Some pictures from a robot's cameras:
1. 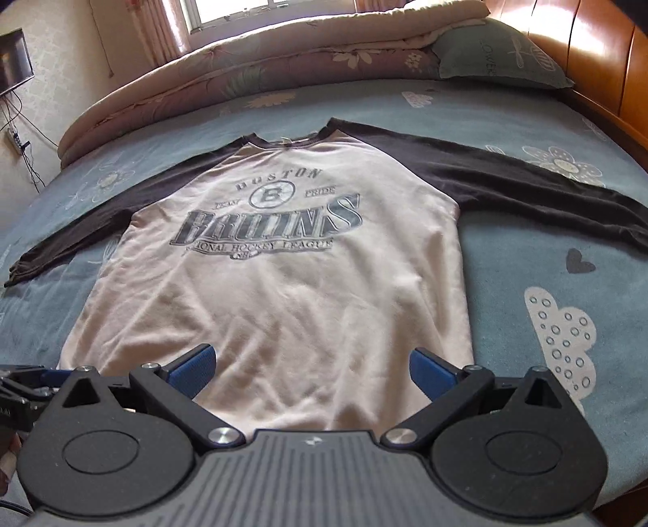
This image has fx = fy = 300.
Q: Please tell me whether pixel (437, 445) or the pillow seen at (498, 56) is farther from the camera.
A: the pillow seen at (498, 56)
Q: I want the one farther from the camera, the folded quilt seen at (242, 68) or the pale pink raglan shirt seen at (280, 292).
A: the folded quilt
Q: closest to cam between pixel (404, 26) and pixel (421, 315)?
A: pixel (421, 315)
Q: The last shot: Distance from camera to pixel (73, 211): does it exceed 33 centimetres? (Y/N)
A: Y
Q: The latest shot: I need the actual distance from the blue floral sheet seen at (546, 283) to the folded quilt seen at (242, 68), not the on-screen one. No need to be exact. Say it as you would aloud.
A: ninety-nine centimetres
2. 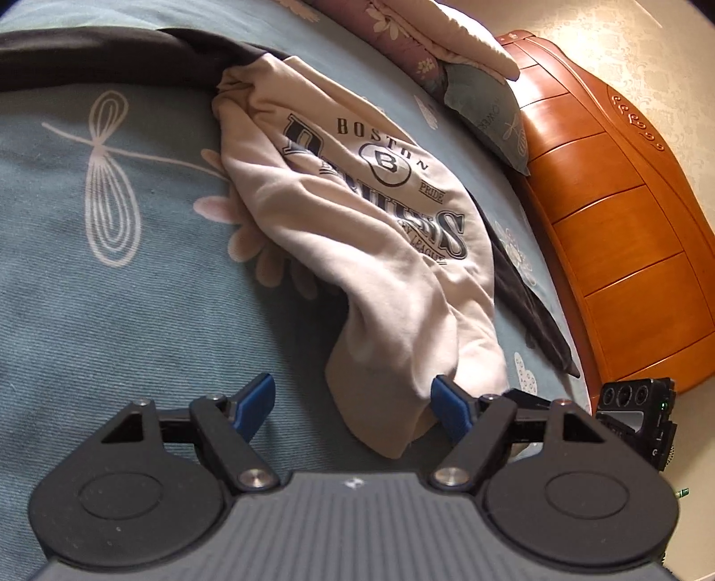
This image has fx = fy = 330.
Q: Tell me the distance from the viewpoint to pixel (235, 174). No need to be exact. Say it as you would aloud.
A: nineteen centimetres
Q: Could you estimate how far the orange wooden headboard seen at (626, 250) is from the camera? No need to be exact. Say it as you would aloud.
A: seventy-three centimetres
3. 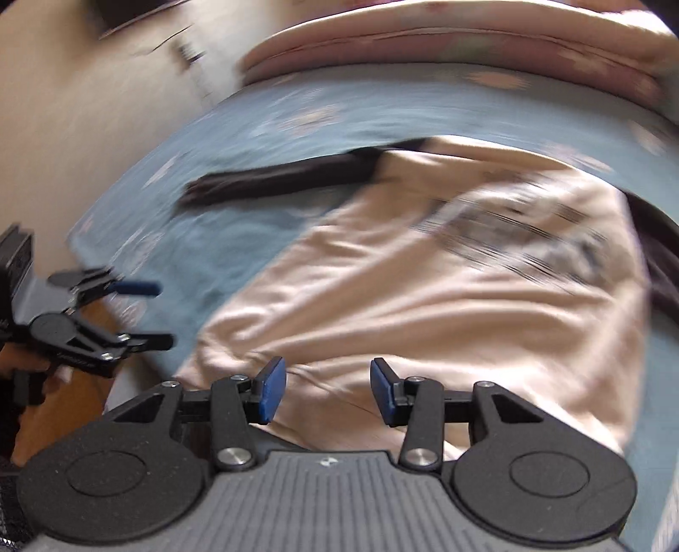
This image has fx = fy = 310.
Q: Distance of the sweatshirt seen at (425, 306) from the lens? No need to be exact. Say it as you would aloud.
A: twenty-nine centimetres
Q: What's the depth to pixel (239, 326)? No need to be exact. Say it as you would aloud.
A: thirty-three centimetres
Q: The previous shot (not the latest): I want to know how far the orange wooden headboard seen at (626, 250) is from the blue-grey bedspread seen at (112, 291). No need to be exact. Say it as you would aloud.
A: one hundred ten centimetres
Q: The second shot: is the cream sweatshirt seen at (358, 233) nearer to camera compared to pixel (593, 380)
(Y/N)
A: Y
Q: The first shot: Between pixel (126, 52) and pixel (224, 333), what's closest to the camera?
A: pixel (224, 333)
